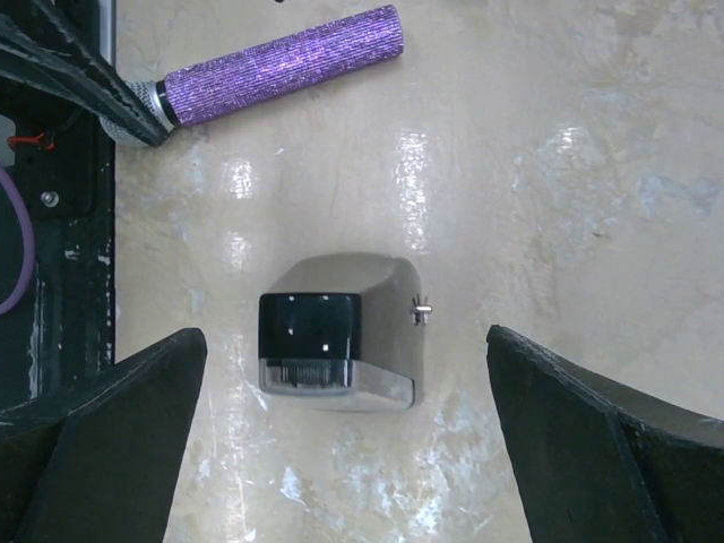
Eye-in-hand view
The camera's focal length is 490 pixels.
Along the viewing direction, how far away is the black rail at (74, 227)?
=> 400 millimeters.
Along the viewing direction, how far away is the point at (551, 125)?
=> 378 millimeters.
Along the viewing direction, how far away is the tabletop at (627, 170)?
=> 368 millimeters.
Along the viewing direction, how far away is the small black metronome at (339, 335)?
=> 176 millimeters.
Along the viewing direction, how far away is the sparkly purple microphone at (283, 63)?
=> 366 millimeters.
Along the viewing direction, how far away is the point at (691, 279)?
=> 355 millimeters.
